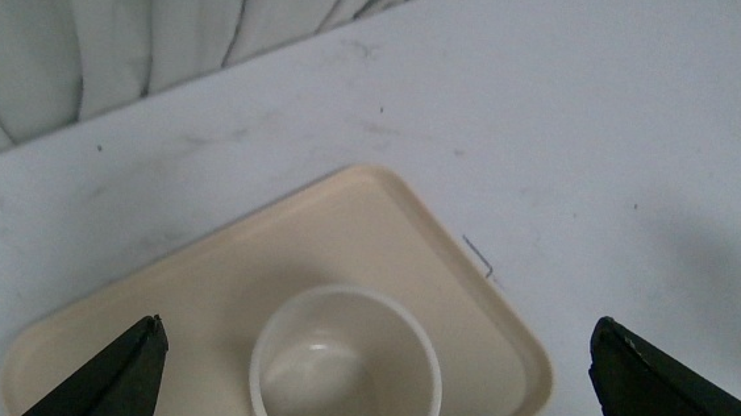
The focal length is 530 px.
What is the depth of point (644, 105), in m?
0.515
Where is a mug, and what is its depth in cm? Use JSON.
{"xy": [344, 367], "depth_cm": 33.5}
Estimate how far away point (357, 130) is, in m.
0.444
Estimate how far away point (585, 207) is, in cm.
43.5
